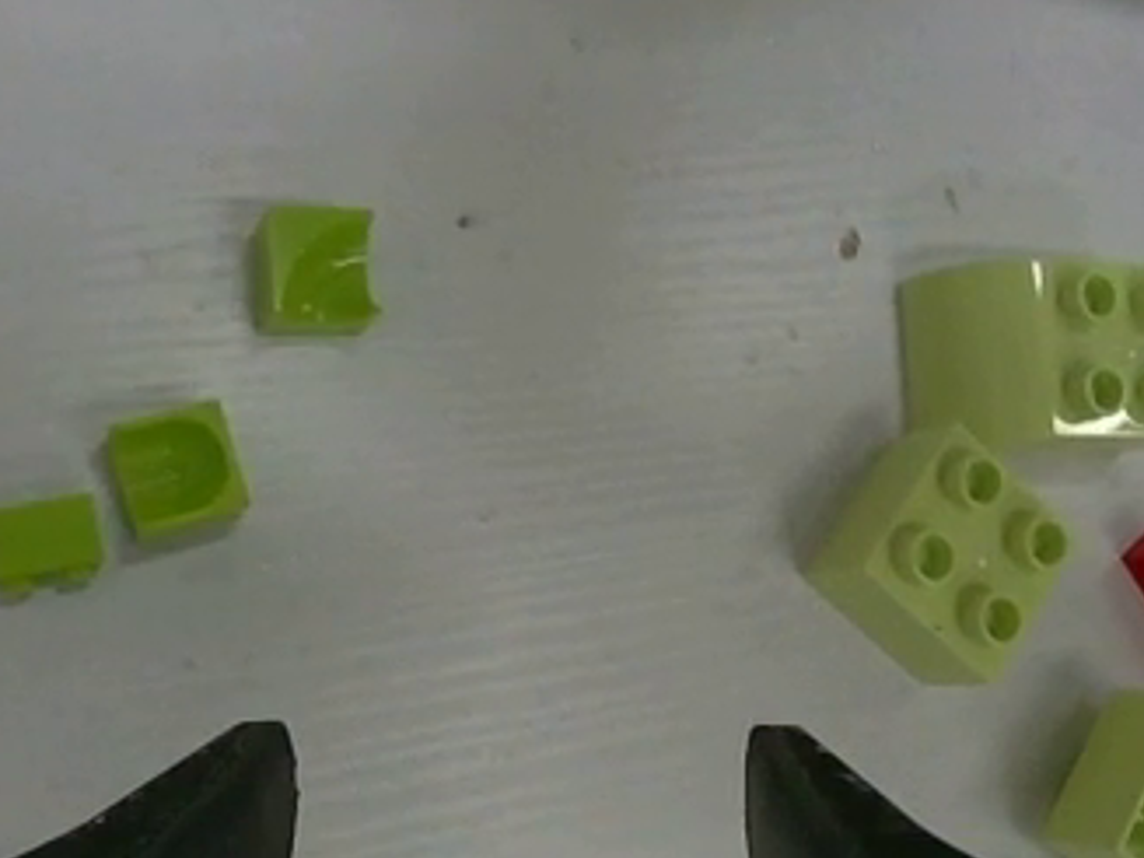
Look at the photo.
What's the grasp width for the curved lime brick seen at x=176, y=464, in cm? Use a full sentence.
The width of the curved lime brick seen at x=176, y=464 is 1.7 cm.
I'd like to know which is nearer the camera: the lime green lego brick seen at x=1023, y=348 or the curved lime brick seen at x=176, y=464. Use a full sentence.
Of the two, the lime green lego brick seen at x=1023, y=348 and the curved lime brick seen at x=176, y=464, the one nearest the camera is the curved lime brick.
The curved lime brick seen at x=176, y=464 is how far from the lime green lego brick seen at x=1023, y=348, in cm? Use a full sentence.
Between the lime green lego brick seen at x=1023, y=348 and the curved lime brick seen at x=176, y=464, the distance is 14.0 cm.
